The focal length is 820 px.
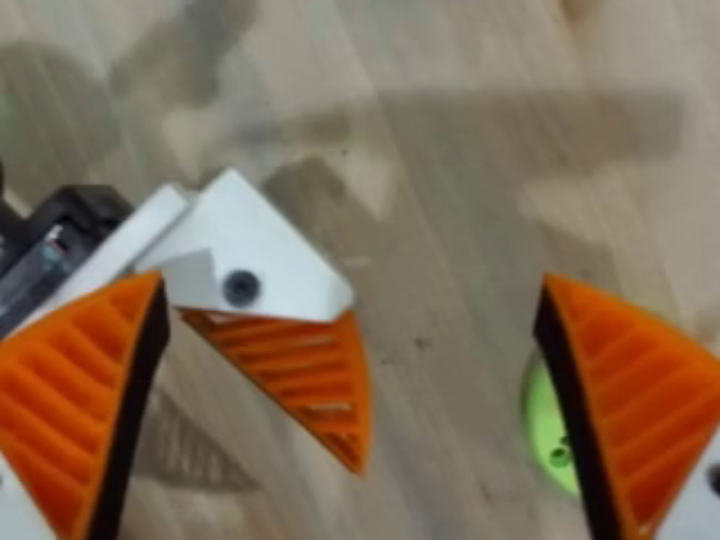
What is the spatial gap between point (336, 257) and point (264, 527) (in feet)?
0.49

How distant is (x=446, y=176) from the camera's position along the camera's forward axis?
1.280 feet

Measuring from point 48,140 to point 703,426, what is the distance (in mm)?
343

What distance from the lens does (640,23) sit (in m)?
0.37

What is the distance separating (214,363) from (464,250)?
13.7cm

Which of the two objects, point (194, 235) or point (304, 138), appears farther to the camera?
point (304, 138)

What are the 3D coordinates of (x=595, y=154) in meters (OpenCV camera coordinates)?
(0.109, -0.054, 0.385)

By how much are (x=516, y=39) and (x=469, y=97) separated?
0.03m

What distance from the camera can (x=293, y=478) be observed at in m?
0.42

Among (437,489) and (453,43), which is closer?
(453,43)

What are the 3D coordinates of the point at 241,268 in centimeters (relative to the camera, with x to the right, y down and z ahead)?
(-3.3, 0.0, 22.7)

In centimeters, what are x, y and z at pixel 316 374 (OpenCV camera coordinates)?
(-1.3, 3.1, 24.4)

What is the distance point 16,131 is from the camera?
39.7 centimetres

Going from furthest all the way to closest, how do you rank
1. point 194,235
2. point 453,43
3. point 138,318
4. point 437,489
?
point 437,489 > point 453,43 > point 194,235 > point 138,318

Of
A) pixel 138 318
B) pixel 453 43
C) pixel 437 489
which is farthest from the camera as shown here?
pixel 437 489

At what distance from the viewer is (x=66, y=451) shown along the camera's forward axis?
132 millimetres

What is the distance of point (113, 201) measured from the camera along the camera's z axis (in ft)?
0.77

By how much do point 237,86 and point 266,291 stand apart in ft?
0.61

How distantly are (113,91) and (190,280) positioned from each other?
201 millimetres

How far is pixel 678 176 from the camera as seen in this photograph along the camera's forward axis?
1.264 ft

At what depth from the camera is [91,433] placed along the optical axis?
13.8cm

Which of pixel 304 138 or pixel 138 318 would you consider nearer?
pixel 138 318

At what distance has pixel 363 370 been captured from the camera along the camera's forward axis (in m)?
0.25
